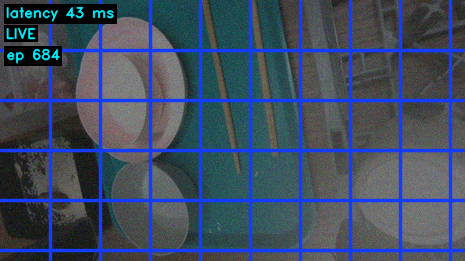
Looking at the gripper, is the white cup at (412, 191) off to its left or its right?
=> Right.
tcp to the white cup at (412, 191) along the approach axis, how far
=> Around 0.038 meters.
